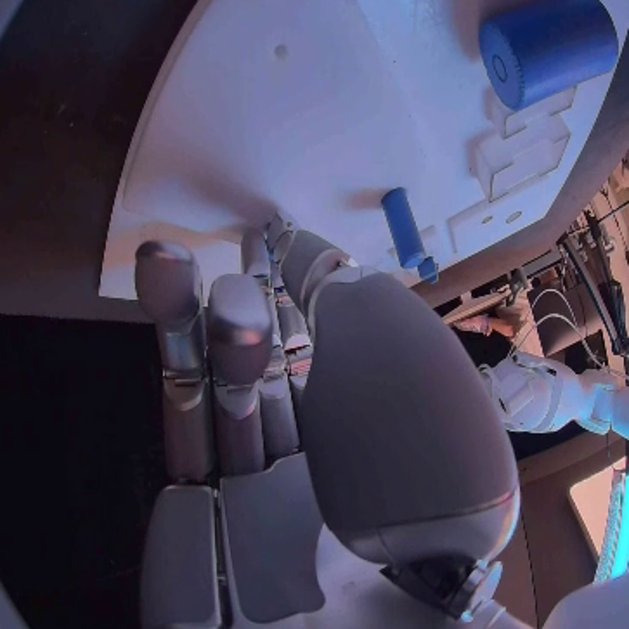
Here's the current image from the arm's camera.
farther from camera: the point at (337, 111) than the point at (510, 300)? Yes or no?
no

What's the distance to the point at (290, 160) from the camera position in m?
roughly 0.106m

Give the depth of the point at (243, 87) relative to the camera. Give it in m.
roughly 0.070m

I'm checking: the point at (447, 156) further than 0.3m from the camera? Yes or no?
no

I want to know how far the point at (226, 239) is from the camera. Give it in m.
roughly 0.144m

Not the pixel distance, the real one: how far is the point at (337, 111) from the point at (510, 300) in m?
roughly 1.722m

